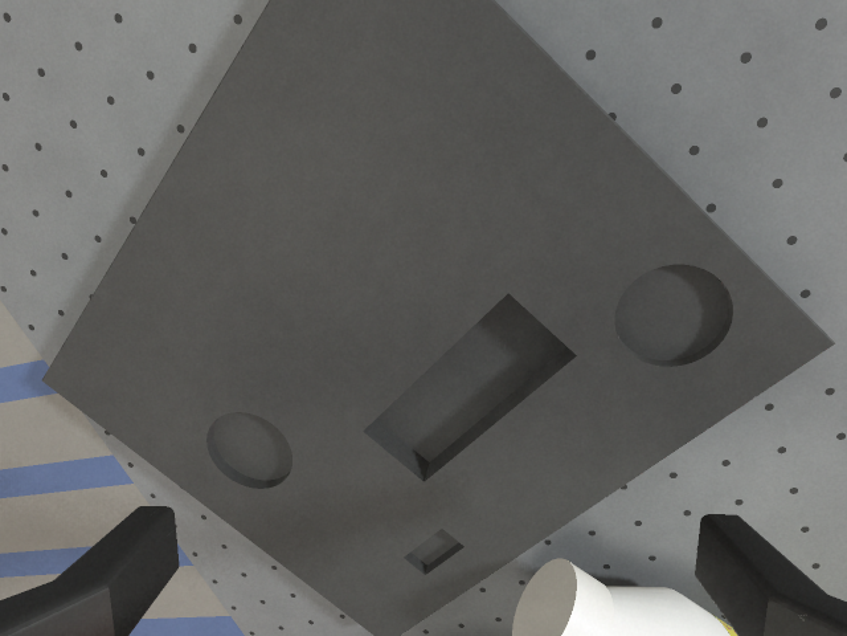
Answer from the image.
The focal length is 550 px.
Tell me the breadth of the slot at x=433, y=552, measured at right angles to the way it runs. 1 cm
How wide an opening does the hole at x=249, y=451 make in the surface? 3 cm
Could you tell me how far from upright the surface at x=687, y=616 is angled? 6°
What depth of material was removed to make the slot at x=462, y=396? 1 cm
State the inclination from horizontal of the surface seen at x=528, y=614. 90°
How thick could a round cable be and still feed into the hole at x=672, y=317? 3 cm
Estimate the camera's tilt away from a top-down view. 25°
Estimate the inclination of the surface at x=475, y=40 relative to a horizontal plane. 0°
